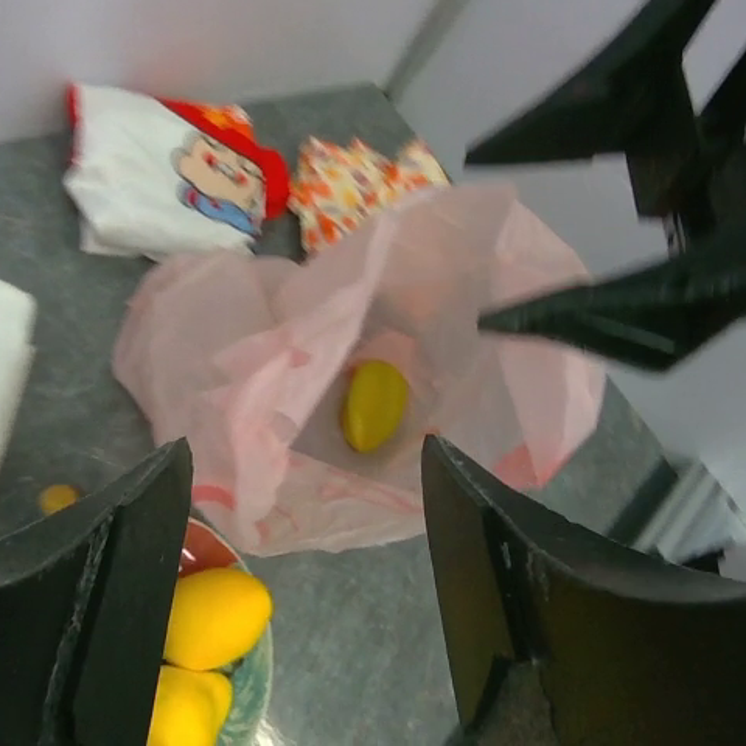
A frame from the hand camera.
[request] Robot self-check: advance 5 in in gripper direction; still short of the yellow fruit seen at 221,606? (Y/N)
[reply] N
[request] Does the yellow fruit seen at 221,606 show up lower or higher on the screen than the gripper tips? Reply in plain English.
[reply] In the picture, the yellow fruit seen at 221,606 appears lower than the gripper tips.
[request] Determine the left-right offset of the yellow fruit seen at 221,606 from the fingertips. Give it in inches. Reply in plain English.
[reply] Just about 2.4 in to the left.
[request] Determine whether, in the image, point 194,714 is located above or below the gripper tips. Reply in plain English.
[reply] In the image, point 194,714 is below the gripper tips.
